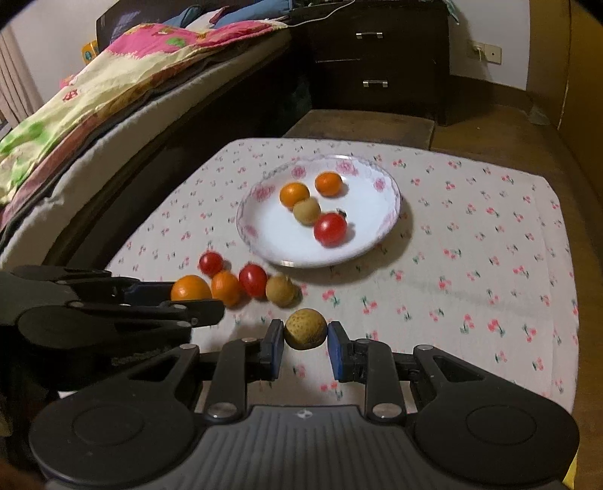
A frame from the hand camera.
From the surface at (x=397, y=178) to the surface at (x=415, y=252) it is 13.0 cm.
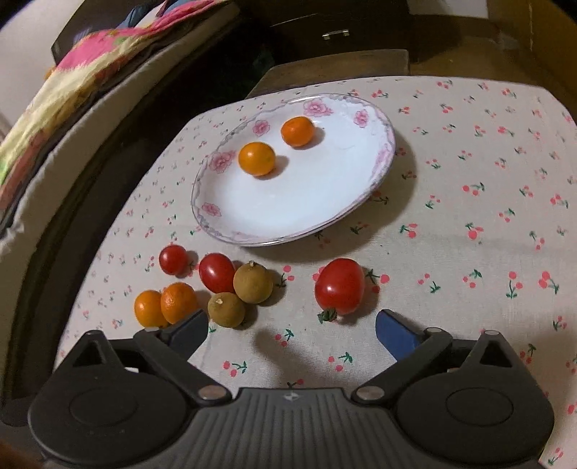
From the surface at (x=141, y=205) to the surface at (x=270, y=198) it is 21.8 cm.
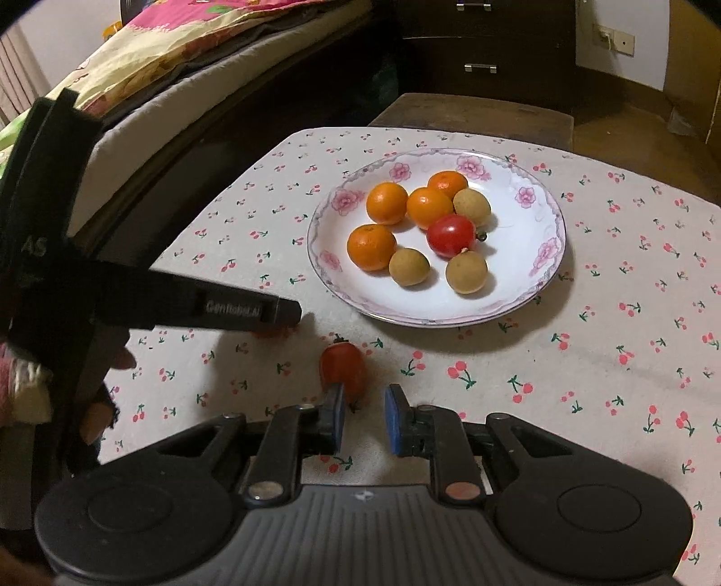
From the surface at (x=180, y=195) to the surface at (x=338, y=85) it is 50.1 cm.
